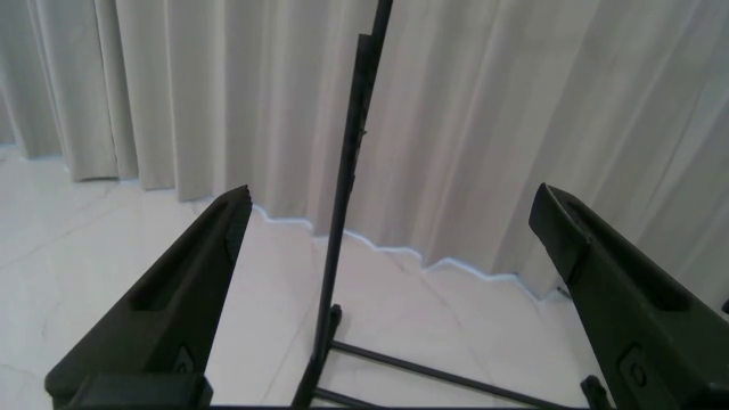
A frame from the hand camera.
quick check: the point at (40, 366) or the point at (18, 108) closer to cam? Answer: the point at (40, 366)
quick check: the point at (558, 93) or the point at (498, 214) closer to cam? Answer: the point at (558, 93)
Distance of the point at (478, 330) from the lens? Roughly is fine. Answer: About 111 cm.
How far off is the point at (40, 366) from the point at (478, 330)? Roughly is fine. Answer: Straight line: 108 cm.
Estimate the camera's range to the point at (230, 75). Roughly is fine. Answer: The point at (230, 75) sits about 118 cm away.
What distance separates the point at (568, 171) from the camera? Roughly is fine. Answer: Estimated at 115 cm.
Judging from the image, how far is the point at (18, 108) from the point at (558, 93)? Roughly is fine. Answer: About 188 cm apart.
